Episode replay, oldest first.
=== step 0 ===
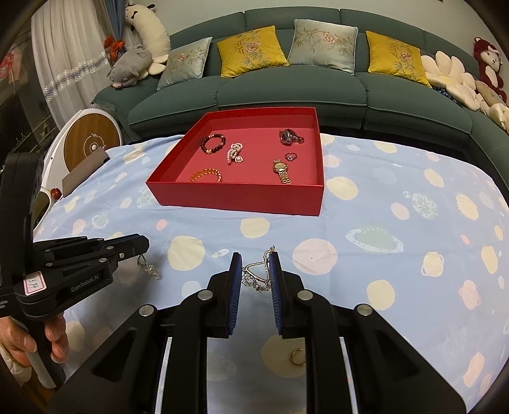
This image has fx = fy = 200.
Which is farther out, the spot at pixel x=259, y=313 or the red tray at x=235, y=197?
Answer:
red tray at x=235, y=197
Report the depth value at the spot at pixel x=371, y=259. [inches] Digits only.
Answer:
7.0
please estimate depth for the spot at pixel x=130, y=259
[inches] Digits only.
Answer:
8.8
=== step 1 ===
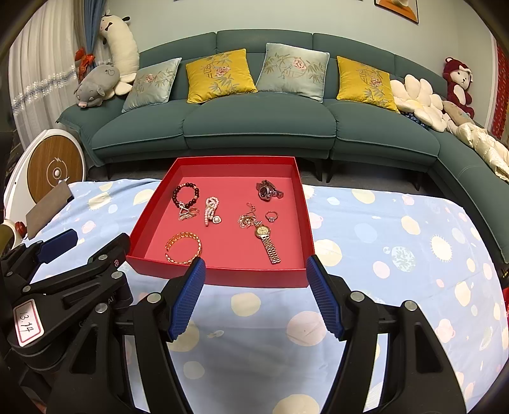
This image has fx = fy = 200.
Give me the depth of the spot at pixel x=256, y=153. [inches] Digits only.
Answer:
35.1
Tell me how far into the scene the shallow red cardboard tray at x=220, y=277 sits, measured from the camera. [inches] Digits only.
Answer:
8.3
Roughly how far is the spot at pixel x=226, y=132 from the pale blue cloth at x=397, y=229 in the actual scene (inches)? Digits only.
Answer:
29.2
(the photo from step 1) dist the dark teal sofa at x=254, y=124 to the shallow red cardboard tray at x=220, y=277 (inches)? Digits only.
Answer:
28.3
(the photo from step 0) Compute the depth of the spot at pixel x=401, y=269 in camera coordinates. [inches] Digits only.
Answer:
6.3
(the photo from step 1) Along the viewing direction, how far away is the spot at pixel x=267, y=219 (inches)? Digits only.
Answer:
12.2
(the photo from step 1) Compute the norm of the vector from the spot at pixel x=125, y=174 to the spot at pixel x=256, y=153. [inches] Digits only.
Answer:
38.3
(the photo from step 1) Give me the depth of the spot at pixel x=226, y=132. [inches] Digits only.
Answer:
31.7
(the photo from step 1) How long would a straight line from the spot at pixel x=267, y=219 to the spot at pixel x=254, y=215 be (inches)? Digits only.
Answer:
1.0
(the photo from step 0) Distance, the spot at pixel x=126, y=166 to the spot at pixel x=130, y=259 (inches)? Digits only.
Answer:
11.4
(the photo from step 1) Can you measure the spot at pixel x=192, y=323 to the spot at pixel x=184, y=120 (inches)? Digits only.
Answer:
34.5
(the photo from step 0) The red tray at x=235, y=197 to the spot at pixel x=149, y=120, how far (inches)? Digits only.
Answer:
43.6
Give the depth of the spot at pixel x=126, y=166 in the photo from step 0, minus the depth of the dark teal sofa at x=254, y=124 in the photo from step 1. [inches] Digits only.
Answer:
-15.0
